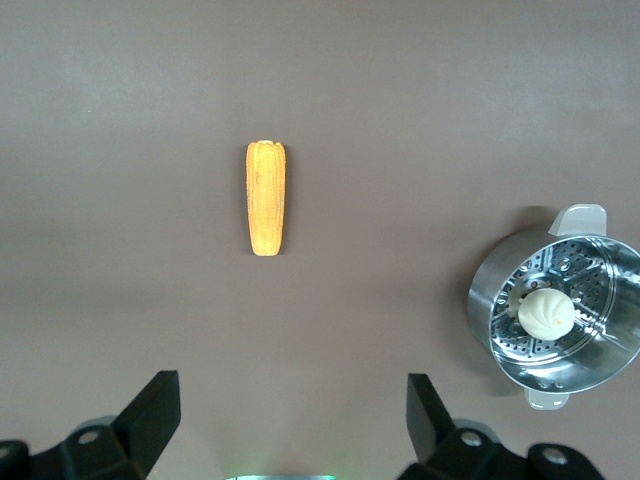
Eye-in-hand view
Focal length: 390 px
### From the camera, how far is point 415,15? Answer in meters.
Approximately 0.495 meters.

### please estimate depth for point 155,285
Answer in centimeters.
It's roughly 57.3 centimeters from the lens.

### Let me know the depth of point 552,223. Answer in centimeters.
Maybe 55.5 centimeters.

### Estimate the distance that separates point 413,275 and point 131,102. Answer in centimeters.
That's roughly 46.2 centimeters.

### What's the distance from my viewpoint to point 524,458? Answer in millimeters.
It's roughly 103 millimeters from the lens.

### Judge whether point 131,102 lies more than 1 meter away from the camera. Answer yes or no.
No

